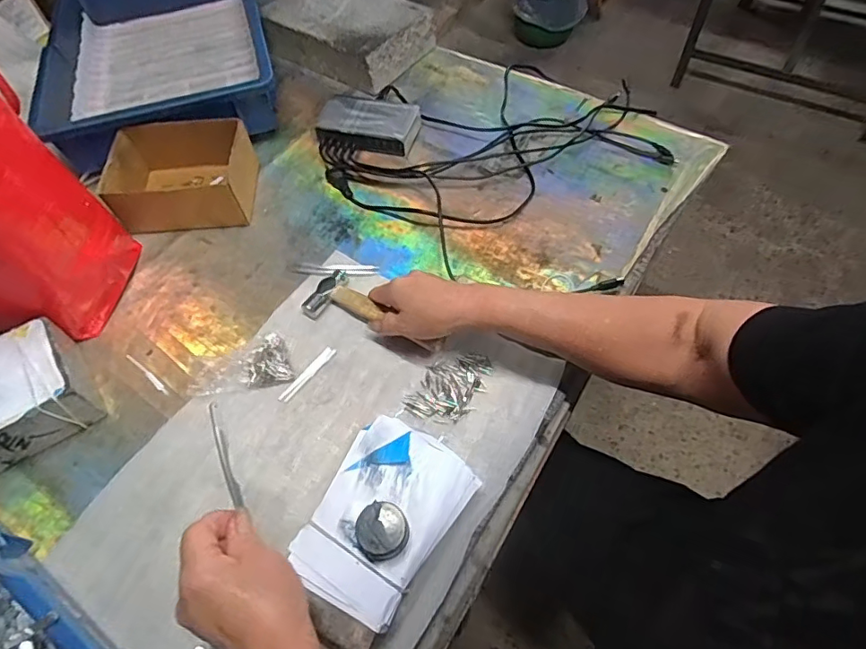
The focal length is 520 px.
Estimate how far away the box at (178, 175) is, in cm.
64.4
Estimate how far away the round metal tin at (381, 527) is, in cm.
40.4
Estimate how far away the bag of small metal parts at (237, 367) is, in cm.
52.6
